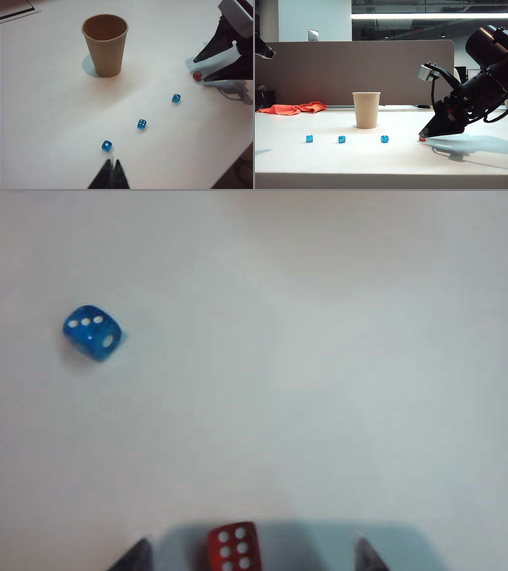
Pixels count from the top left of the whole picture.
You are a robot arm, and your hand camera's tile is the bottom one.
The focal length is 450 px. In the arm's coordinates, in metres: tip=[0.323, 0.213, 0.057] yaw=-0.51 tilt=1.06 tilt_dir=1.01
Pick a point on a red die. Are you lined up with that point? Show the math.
Red die: pixel (232, 551)
Going straight down, the gripper lands at: (252, 545)
Error right in the image ≈ -0.005 m
Error up in the image ≈ -0.002 m
Image right, in the arm's axes = (cos(yaw), sin(yaw)) = (cos(-0.51), sin(-0.51)) = (0.873, -0.488)
Image up, in the arm's axes = (-sin(yaw), cos(yaw)) = (0.488, 0.873)
Move = error right * image right + error up * image up = -0.005 * (0.873, -0.488) + (-0.002) * (0.488, 0.873) = (-0.005, 0.001) m
Target = tip + move = (0.323, 0.213) + (-0.005, 0.001) = (0.318, 0.214) m
Length of the move = sqrt((-0.005)^2 + 0.001^2) = 0.005 m
Lined up (within 0.02 m)? 0.005 < 0.02, so yes
